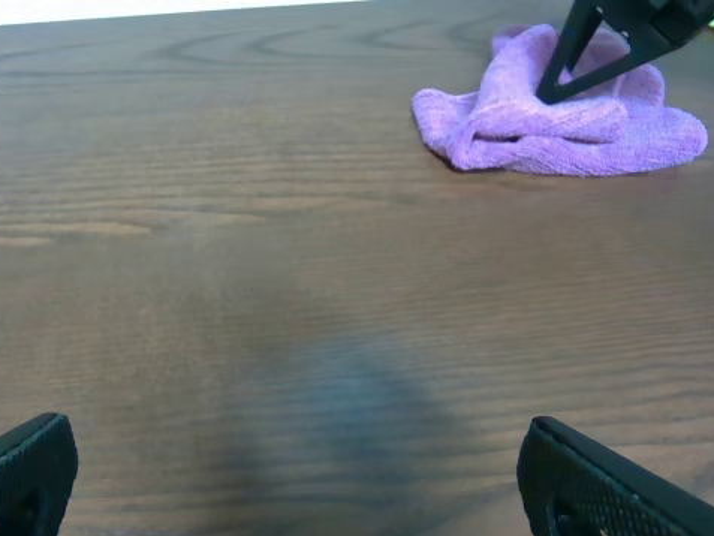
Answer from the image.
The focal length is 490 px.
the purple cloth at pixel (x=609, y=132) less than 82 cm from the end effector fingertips yes
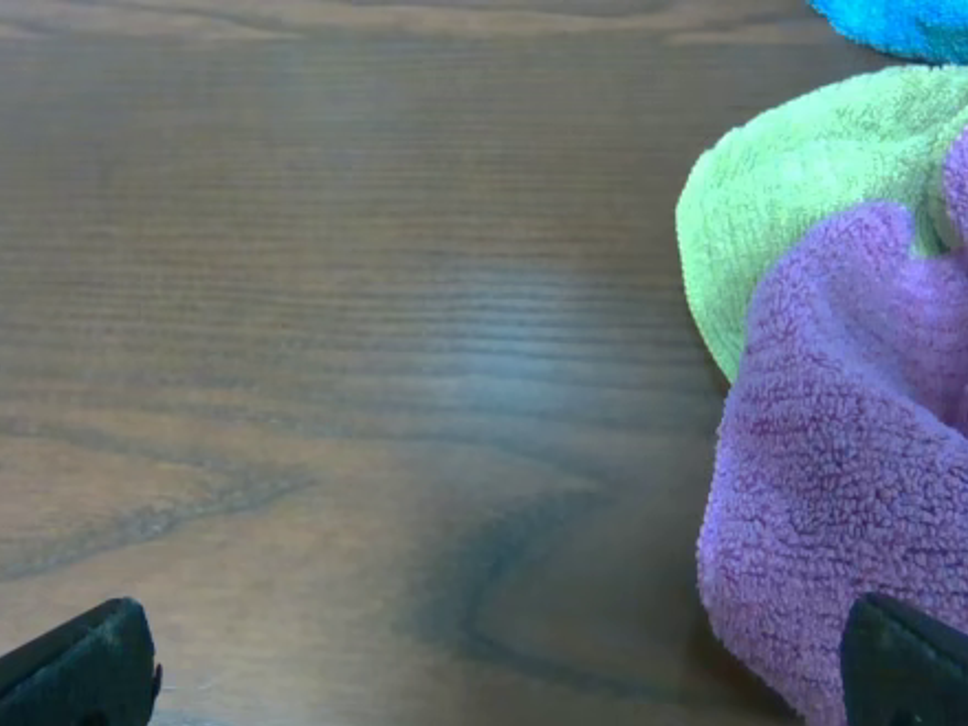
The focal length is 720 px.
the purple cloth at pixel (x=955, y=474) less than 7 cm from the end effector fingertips no
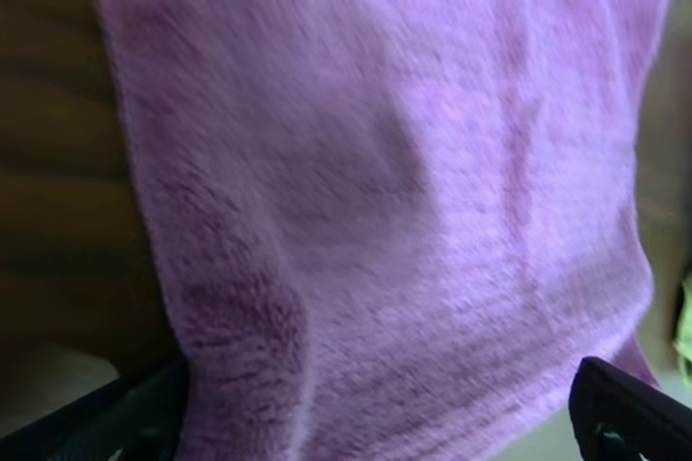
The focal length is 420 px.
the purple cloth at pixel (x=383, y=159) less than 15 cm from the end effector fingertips yes
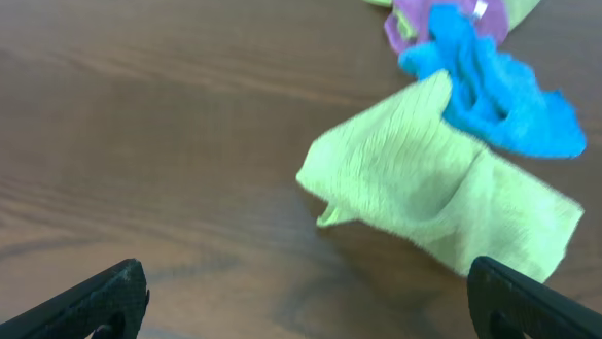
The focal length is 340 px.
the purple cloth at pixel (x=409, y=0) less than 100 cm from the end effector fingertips yes
